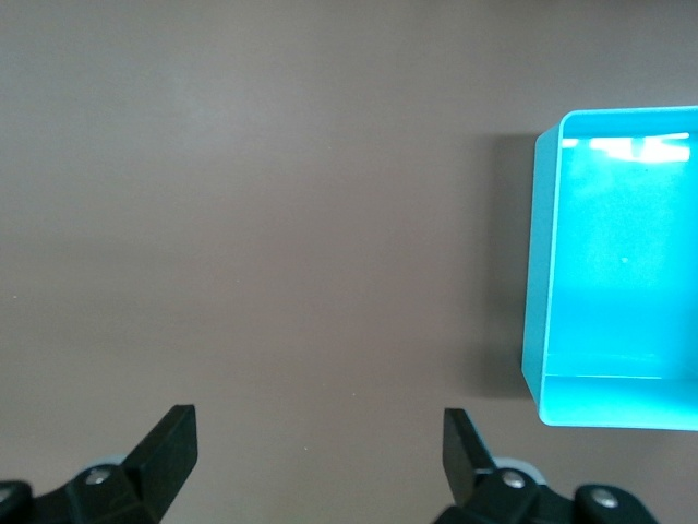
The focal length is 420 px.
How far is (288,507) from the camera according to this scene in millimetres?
617

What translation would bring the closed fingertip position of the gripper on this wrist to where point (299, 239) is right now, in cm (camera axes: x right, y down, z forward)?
(-5.6, -9.1, 37.8)

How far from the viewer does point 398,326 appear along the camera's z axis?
54.9 cm

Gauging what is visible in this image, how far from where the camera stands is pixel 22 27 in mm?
530

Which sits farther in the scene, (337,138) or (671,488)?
(671,488)

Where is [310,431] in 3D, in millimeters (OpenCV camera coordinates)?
(-58, 235, 590)

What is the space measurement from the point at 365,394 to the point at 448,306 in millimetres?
165

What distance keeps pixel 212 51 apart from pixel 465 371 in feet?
1.68

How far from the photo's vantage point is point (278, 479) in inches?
24.01

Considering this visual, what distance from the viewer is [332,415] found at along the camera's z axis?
58.2 cm

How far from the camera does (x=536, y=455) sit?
56.0cm

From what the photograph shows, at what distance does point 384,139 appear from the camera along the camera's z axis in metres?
0.51

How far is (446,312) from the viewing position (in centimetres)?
53.9

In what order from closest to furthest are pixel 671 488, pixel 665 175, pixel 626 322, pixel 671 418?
pixel 671 418 → pixel 665 175 → pixel 626 322 → pixel 671 488

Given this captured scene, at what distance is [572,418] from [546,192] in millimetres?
240

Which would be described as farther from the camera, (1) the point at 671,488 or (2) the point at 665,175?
(1) the point at 671,488

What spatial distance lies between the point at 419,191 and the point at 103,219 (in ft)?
1.39

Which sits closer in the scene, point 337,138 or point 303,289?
point 337,138

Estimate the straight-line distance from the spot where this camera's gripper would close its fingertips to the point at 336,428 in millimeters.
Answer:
454

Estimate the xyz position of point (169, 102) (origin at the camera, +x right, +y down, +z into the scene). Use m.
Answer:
(-0.229, -0.203, 0.527)

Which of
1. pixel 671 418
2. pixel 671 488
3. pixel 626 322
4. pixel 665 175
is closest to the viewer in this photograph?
pixel 671 418

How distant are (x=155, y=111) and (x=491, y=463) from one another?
0.56 m

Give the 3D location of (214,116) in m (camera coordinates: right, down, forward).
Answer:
(-0.171, -0.184, 0.525)

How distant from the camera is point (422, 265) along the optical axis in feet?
1.74

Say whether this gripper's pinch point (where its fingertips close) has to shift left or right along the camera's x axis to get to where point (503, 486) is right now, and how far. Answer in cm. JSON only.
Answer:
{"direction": "right", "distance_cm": 4.7}

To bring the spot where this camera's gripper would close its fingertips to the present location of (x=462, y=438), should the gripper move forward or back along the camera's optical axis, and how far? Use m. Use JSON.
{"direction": "back", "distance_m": 0.040}

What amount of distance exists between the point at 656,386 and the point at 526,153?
32.1 centimetres
